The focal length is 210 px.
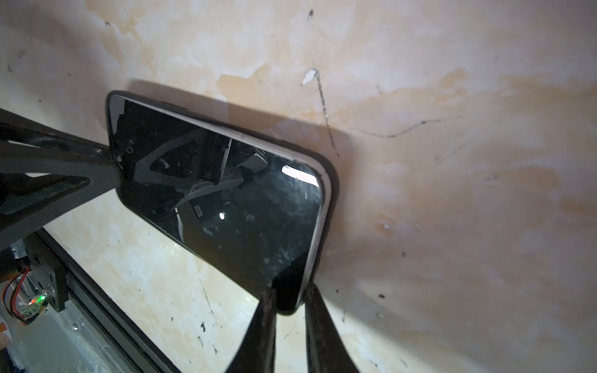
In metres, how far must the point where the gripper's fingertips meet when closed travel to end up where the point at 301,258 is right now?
0.019

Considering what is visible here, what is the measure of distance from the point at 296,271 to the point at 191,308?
109mm

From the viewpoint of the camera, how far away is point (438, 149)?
0.235 ft

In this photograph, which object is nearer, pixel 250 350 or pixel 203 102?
pixel 250 350

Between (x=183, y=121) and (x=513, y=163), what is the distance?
0.131m

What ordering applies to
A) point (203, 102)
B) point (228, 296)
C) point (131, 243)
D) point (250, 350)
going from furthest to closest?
point (131, 243), point (228, 296), point (203, 102), point (250, 350)

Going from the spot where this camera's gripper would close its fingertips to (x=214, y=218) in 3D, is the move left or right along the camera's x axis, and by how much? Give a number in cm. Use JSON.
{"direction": "left", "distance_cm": 3.9}

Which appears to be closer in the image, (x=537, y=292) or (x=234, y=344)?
(x=537, y=292)

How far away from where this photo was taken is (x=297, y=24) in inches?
3.29

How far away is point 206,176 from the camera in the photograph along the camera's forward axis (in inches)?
4.19

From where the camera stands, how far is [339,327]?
0.334 ft

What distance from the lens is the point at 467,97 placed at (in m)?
0.066

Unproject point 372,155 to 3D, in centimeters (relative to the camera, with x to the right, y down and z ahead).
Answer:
(3.2, -0.8, 8.1)

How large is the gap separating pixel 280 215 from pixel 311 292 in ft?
0.104

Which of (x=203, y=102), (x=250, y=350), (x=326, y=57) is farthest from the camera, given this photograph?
(x=203, y=102)

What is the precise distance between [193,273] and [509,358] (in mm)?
160

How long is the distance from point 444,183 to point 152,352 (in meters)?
0.258

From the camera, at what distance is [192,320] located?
0.155m

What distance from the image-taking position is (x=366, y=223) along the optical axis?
87mm

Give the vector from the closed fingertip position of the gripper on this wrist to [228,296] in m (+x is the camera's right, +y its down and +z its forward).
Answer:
(-0.038, 0.021, 0.038)

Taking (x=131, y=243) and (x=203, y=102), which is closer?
(x=203, y=102)

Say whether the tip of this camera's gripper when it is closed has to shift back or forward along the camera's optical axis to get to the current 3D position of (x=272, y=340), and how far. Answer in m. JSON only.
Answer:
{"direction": "back", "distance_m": 0.019}

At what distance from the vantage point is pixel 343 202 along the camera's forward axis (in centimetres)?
8.9

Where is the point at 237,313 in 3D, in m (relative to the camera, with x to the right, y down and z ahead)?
(-0.033, 0.081, 0.132)

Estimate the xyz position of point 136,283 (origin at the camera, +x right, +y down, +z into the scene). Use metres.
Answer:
(-0.132, 0.087, 0.181)

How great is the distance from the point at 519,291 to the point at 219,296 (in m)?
0.145

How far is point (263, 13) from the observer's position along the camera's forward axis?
0.290 feet
